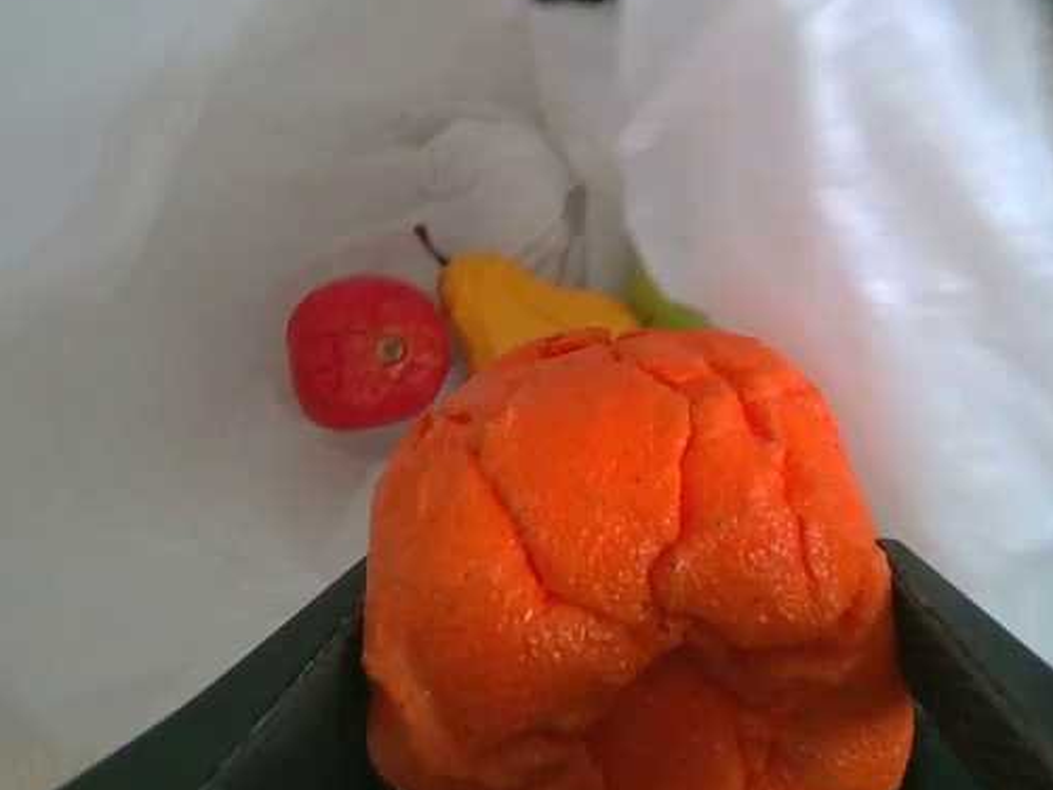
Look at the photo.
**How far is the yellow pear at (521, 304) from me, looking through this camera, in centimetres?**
31cm

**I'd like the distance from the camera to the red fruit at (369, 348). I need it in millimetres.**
282mm

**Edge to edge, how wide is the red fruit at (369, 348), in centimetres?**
6cm

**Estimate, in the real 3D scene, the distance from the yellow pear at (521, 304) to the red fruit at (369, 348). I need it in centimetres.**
6cm

